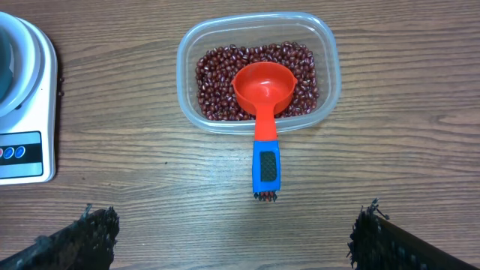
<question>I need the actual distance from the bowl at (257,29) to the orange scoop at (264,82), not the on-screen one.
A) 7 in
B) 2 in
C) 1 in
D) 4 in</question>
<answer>B</answer>
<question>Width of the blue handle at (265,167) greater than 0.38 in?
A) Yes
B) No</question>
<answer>A</answer>
